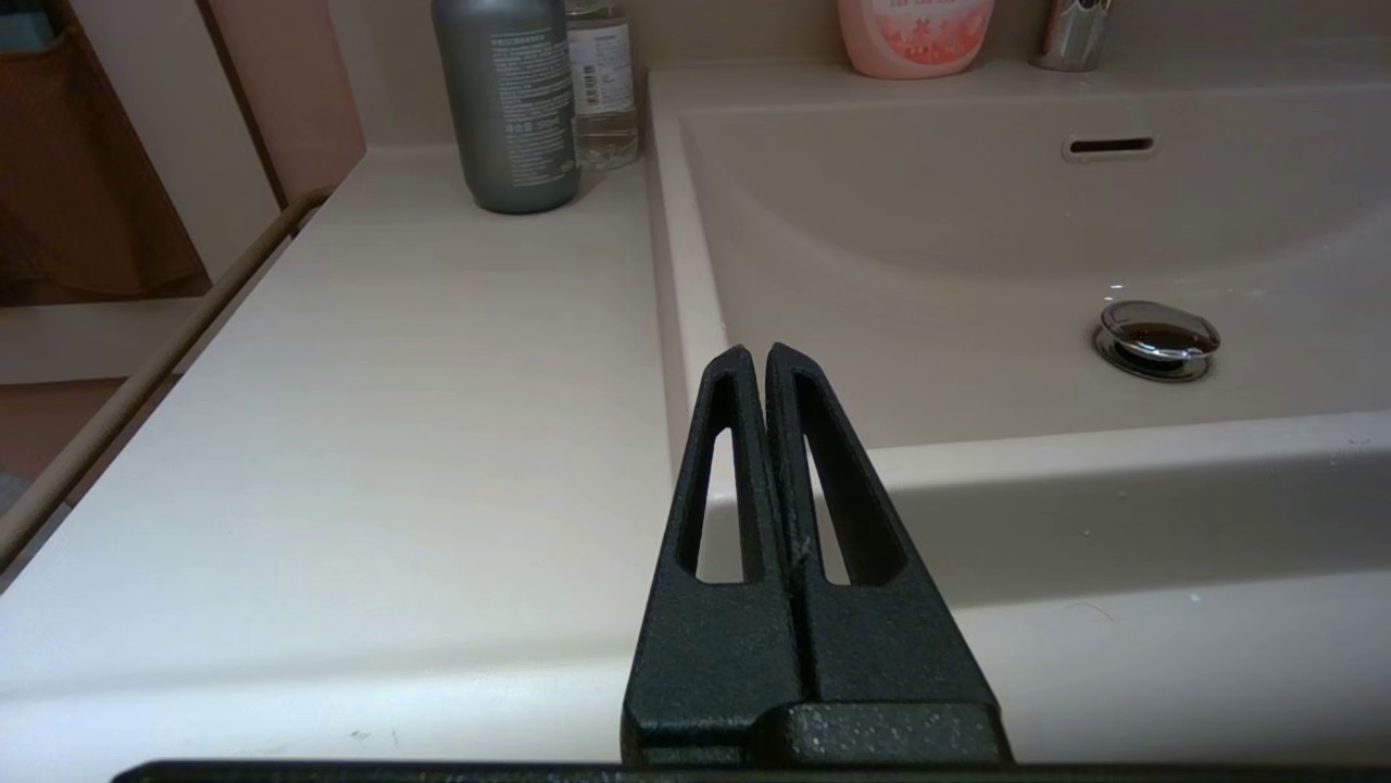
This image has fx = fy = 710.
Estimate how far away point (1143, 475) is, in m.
0.182
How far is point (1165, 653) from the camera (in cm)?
20.9
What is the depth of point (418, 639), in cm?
22.4
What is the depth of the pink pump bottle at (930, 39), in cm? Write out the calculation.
True size ≈ 9.9 cm
Opposite edges: (844, 39), (984, 39)
Size in pixels = 984 - 844 = 140 px
Depth = focal length × true size / size in pixels = 710 × 9.9 / 140 = 50.2 cm
